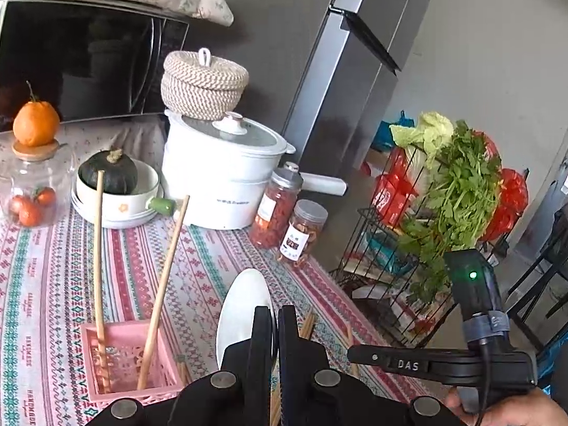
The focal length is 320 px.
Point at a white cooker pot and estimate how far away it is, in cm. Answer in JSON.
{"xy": [222, 163], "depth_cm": 52.4}
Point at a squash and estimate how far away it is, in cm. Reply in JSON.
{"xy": [121, 172], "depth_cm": 48.7}
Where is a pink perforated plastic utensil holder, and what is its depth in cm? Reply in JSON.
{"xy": [124, 337], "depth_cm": 26.1}
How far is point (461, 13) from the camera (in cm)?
228.1
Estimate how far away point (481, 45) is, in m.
2.305
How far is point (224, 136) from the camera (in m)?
0.556
